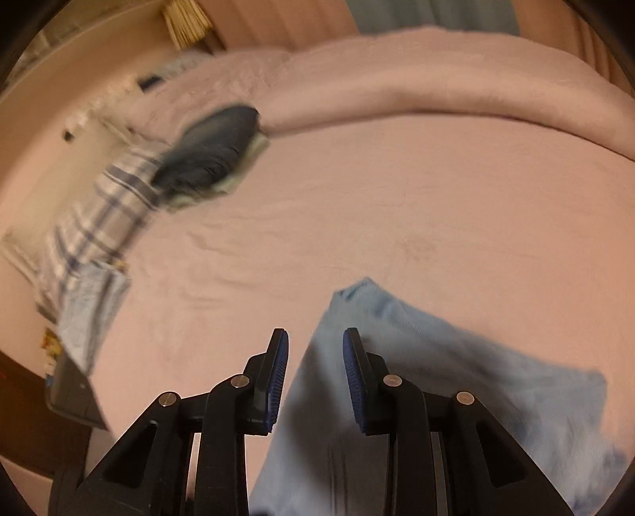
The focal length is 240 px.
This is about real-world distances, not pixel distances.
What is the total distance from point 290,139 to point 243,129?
0.10m

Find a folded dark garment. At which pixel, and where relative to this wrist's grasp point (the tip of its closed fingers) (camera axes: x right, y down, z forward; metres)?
[210, 154], offset (-0.204, -0.254, 0.272)

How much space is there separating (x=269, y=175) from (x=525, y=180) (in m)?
0.37

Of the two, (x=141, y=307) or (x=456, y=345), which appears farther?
(x=141, y=307)

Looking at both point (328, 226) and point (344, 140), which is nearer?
point (328, 226)

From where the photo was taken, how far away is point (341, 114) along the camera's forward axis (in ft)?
1.37

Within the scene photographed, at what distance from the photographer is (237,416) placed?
2.47 inches

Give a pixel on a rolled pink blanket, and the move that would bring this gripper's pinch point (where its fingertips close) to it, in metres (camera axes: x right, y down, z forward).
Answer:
(436, 87), offset (0.197, -0.346, 0.174)

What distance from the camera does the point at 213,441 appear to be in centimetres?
5.0

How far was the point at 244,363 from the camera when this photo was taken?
0.19m

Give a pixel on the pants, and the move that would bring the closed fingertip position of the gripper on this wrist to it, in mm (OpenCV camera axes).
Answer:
(416, 357), offset (61, 19, 16)

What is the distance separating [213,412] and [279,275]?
183 millimetres

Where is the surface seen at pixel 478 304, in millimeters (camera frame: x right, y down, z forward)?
(112, 24, 151)

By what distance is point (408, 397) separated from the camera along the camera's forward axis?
0.226 feet

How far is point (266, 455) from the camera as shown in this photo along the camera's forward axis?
0.14 metres

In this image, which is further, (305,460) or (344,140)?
(344,140)

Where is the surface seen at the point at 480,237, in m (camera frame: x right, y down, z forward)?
(0.138, -0.029, 0.182)

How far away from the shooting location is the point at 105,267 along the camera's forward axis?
402 millimetres

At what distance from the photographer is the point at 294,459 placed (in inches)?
5.11

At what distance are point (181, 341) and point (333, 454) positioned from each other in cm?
19.6
